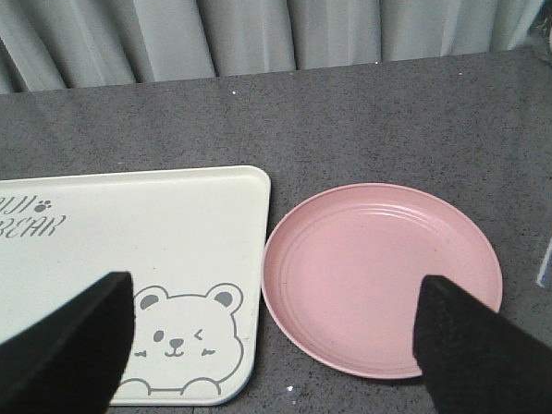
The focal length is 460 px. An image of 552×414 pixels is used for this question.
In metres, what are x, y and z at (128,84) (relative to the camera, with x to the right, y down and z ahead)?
(-0.240, -0.199, 0.741)

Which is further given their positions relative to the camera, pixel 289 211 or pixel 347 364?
pixel 289 211

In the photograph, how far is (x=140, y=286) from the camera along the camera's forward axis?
0.443 m

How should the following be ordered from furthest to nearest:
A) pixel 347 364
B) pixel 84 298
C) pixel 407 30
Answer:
pixel 407 30 → pixel 347 364 → pixel 84 298

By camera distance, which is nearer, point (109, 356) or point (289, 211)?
point (109, 356)

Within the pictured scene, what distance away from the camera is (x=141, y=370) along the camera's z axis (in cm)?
38.2

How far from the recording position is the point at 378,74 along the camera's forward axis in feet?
2.193

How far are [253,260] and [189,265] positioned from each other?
0.211 ft

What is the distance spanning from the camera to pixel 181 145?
60.2 centimetres

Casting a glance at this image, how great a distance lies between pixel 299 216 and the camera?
0.451 meters

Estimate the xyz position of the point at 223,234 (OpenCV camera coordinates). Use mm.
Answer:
(-54, 28, 474)

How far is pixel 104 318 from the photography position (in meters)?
0.100

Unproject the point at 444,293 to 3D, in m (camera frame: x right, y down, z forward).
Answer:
(0.039, 0.020, 0.106)

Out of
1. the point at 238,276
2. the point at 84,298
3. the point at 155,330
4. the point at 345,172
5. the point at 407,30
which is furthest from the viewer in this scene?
the point at 407,30

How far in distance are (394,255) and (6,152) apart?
21.41 inches

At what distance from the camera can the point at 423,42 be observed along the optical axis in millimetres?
677

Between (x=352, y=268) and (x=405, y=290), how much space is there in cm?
5.0

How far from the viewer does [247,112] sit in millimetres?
640

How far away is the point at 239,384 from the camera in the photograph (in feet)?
1.159

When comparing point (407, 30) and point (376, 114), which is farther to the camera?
point (407, 30)

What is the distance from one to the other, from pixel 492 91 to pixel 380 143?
0.181 m

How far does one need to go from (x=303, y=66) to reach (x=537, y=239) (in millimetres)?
428

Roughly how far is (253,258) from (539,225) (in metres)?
0.274
